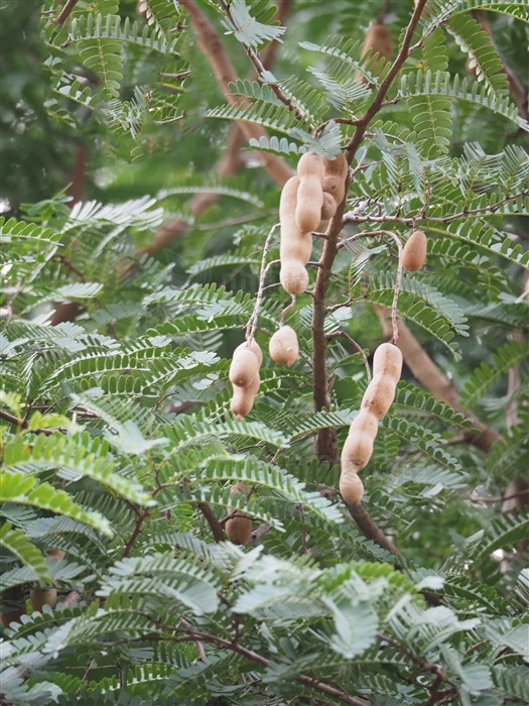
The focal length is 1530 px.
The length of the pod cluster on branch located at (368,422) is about 5 inches.
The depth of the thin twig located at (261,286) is 47 inches.
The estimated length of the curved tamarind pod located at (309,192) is 2 inches.
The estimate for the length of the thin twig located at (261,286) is 4 inches.
